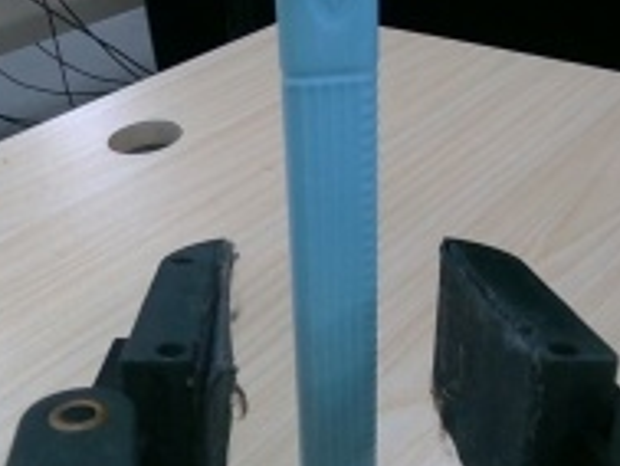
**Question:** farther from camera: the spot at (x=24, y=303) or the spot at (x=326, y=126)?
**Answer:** Comparing the spot at (x=326, y=126) and the spot at (x=24, y=303), the more distant object is the spot at (x=24, y=303).

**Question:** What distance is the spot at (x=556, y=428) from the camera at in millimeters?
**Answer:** The spot at (x=556, y=428) appears at a camera distance of 73 mm.

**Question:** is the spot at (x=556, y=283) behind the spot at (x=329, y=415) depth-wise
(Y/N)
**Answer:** Y

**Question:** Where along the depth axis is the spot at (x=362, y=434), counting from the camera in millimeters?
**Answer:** In this image, the depth of the spot at (x=362, y=434) is roughly 108 mm.

